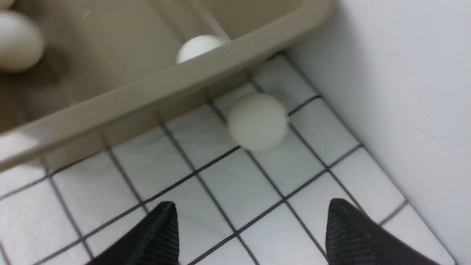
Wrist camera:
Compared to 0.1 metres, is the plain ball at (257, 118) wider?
No.
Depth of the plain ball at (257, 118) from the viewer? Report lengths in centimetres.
24.4
